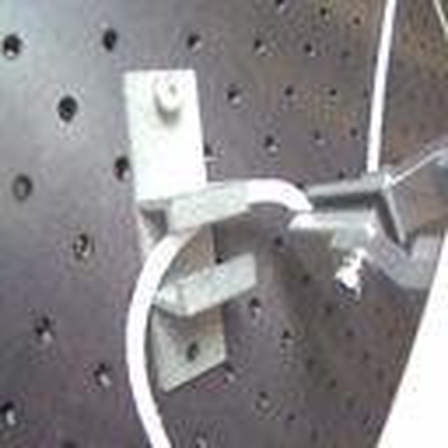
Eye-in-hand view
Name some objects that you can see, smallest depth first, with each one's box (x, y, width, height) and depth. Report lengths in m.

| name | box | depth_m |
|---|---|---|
| silver screw | [154, 77, 28, 39] | 0.126 |
| metal bracket | [126, 70, 130, 322] | 0.132 |

